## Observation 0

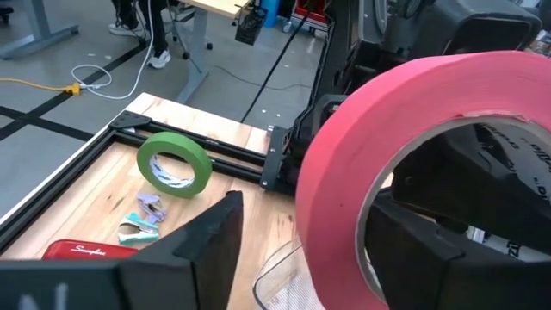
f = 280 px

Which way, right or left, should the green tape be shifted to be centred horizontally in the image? right
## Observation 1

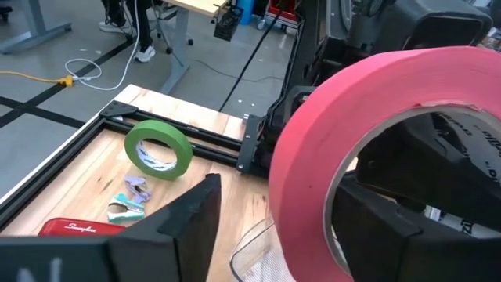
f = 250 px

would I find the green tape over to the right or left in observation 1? left
